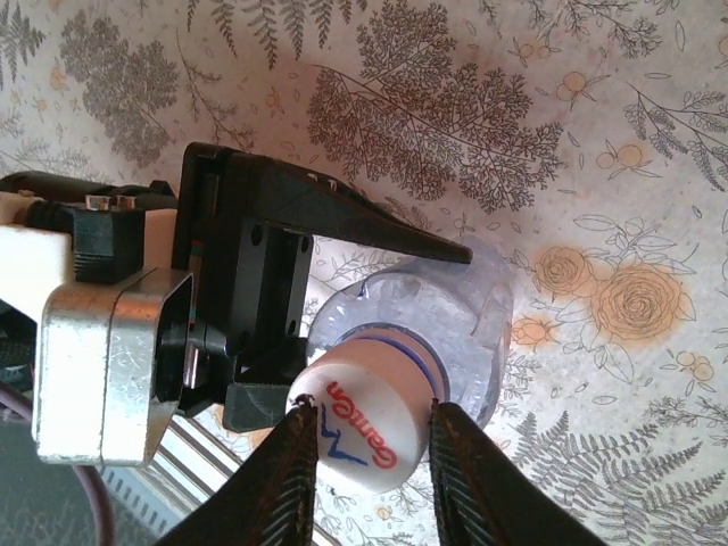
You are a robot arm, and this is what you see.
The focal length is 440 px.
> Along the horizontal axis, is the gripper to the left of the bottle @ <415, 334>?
yes
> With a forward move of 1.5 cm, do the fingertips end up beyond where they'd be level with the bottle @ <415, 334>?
no
